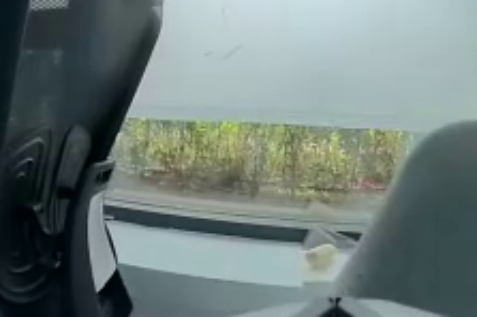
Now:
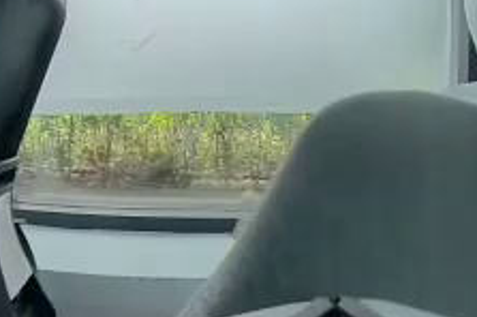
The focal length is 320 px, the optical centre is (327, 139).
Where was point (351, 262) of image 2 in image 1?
[448, 284]
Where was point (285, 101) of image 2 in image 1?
[353, 116]
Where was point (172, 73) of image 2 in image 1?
[253, 85]
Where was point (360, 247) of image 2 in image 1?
[457, 270]
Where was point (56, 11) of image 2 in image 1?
[153, 23]
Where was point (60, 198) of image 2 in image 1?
[133, 195]
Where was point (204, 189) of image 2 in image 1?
[271, 196]
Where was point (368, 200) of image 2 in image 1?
[468, 225]
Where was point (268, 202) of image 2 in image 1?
[378, 221]
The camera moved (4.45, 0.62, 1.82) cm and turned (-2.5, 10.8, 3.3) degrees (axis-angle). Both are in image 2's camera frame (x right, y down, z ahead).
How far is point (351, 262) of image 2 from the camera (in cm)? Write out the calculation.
In image 1: (448, 284)
Lens distortion: too large to triangulate
Estimated depth ≈ 28.3 cm
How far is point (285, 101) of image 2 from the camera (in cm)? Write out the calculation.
In image 1: (353, 116)
Lens distortion: small
Without the rotation = (353, 116) rotated by (2.5, -10.8, -3.3) degrees = (291, 102)
Disparity in x = 291 − 285 = 6 px, too small to triangulate
Estimated depth ≈ 102.7 cm
